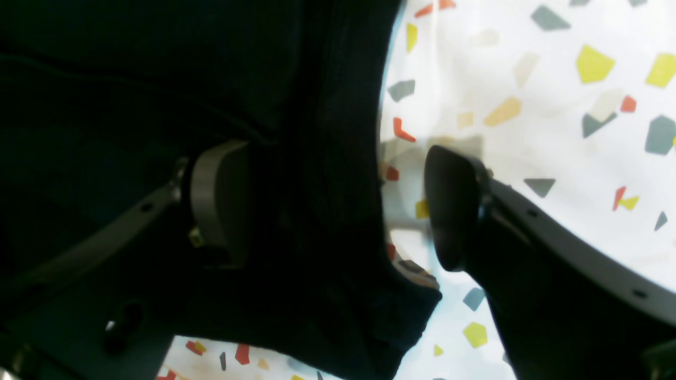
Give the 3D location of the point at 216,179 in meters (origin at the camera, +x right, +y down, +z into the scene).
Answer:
(-0.032, -0.003, 0.076)

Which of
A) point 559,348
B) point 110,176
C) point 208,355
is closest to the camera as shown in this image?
point 559,348

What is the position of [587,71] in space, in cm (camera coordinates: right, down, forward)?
(8.4, -4.0, 9.6)

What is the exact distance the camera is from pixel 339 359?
11.8cm

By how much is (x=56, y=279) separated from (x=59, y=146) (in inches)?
3.91

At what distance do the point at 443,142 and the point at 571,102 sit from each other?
0.044 metres

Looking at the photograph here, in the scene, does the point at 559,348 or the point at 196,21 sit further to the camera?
the point at 196,21

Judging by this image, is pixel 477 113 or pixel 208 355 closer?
pixel 477 113

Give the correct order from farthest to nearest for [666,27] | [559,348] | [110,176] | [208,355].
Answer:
1. [208,355]
2. [110,176]
3. [666,27]
4. [559,348]

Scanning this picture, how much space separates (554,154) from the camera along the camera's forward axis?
10.6 centimetres

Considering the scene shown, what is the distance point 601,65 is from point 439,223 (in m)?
0.076

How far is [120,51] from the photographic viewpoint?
10.2 cm

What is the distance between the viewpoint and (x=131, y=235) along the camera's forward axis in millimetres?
63

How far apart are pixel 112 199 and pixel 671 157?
0.212m

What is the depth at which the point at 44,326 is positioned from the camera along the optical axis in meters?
0.045

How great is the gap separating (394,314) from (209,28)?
12.1cm

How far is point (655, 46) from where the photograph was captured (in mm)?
90

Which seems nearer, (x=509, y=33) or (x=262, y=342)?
(x=509, y=33)

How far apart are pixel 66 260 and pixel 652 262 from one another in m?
0.183

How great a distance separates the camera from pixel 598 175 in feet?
0.345

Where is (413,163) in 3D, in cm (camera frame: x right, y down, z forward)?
(3.0, -1.1, 11.7)

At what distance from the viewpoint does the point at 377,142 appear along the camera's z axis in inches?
4.21

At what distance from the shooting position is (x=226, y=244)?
8.1 centimetres
